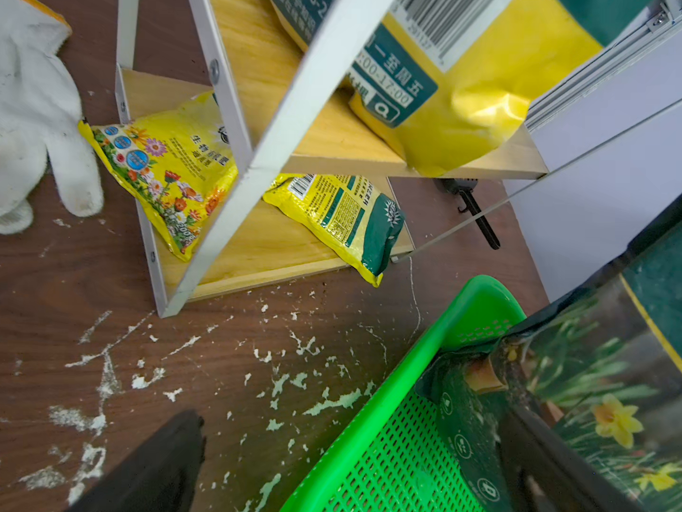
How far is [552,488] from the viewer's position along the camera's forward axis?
0.229 feet

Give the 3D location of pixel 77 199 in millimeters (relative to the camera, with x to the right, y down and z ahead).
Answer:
(-198, -40, 243)

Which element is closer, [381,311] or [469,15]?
[469,15]

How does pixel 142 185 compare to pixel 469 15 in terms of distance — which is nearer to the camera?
pixel 469 15

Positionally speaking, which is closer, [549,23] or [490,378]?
[549,23]

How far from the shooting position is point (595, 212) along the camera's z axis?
0.662 metres

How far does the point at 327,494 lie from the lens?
0.192m

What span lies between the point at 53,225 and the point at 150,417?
14.8 cm

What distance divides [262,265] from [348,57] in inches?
8.93

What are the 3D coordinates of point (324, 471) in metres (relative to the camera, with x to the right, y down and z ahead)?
(-0.009, 0.120, 0.196)

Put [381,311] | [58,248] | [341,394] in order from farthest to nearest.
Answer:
[381,311]
[341,394]
[58,248]

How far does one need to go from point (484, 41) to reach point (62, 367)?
0.932 feet

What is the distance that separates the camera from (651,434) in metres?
0.172

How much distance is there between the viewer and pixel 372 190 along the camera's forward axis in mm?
366

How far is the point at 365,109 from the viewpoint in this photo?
0.124 m

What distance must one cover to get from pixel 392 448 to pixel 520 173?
266 millimetres

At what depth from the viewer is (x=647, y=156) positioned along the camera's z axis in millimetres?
602

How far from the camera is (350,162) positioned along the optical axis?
0.432 feet

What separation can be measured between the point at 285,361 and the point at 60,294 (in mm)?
175

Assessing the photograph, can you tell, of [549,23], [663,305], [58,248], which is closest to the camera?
[549,23]

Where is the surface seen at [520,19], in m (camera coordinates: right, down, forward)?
(0.047, -0.058, 0.082)

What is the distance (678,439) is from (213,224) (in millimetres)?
250

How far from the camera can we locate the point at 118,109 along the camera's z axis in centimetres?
29.1
